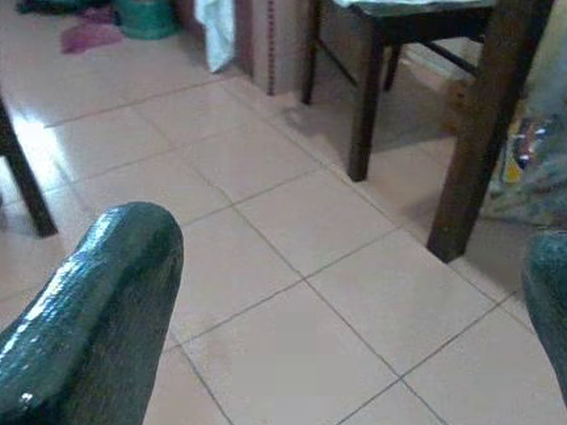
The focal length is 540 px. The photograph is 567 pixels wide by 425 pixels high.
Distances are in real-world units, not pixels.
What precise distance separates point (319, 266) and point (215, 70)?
0.88m

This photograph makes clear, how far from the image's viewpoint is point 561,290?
0.09m

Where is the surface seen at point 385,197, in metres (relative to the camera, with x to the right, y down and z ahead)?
(0.244, -0.036, 1.269)

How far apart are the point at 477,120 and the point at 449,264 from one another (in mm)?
336

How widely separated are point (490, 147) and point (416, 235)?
307mm

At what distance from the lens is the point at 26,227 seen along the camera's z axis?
116.3 cm

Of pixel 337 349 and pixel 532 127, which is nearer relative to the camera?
pixel 337 349

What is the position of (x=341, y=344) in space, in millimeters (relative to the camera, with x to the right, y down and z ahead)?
(106, 237, 961)

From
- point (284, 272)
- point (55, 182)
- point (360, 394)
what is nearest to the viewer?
point (360, 394)

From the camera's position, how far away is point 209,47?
1658 mm

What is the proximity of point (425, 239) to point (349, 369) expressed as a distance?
376 mm

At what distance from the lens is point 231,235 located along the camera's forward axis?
1.16 metres

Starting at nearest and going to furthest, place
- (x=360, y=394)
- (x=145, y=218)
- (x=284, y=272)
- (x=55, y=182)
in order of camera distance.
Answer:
(x=145, y=218)
(x=360, y=394)
(x=284, y=272)
(x=55, y=182)

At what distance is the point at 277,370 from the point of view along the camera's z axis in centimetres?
92.2

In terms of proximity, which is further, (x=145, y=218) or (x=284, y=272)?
(x=284, y=272)

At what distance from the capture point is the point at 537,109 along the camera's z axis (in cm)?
123.5

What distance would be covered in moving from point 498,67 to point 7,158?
0.88 metres

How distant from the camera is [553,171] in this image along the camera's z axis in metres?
1.09

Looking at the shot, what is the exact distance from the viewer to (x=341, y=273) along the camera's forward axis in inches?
42.68

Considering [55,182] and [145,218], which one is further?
[55,182]

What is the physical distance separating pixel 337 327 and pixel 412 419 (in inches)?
8.22

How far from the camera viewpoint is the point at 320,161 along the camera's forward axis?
53.81 inches

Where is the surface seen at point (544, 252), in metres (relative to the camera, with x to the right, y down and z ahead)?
(0.046, 0.007, 0.092)
